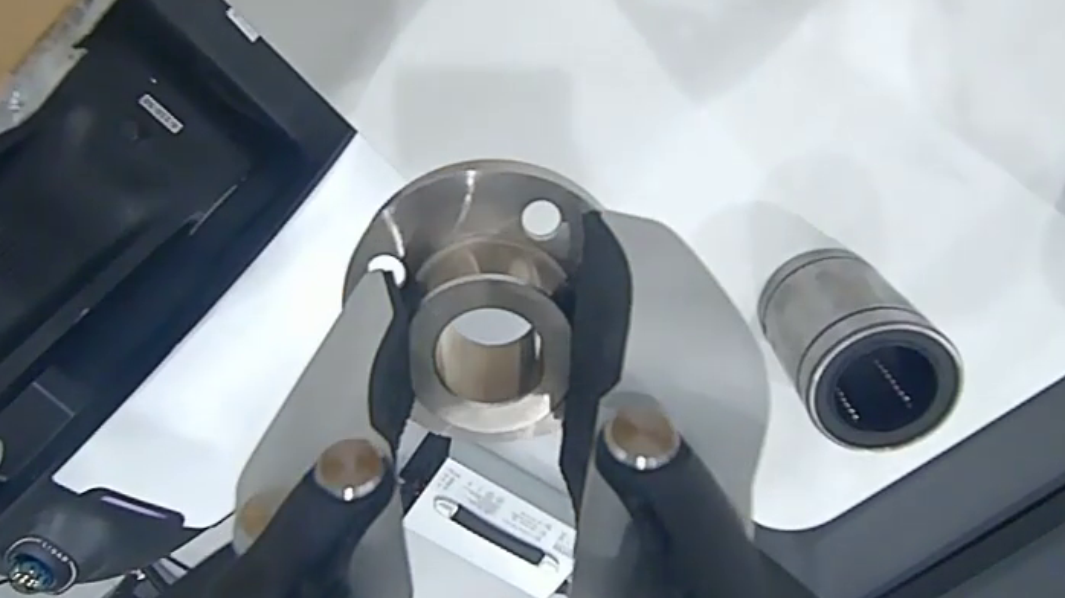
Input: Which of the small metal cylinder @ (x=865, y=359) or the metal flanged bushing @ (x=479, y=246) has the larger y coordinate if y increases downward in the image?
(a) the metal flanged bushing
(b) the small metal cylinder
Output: (b) the small metal cylinder
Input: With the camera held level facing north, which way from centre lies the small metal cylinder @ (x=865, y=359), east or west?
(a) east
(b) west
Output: (a) east
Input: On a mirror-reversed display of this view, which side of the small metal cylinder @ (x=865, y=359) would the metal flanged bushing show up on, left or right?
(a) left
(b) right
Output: (b) right
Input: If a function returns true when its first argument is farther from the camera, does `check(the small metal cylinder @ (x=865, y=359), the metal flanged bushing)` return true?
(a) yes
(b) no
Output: (a) yes
